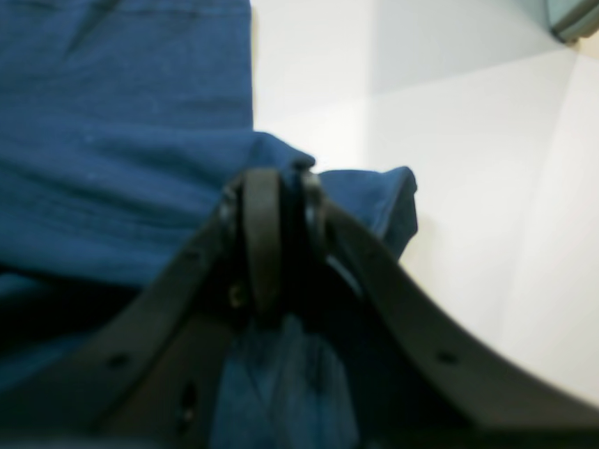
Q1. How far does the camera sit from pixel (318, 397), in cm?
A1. 15.7 cm

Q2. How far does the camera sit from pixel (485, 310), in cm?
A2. 20.2 cm

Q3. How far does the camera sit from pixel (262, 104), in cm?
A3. 20.4 cm

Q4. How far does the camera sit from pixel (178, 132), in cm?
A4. 17.6 cm

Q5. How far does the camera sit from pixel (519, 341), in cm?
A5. 20.2 cm

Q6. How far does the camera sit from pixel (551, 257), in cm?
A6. 22.2 cm

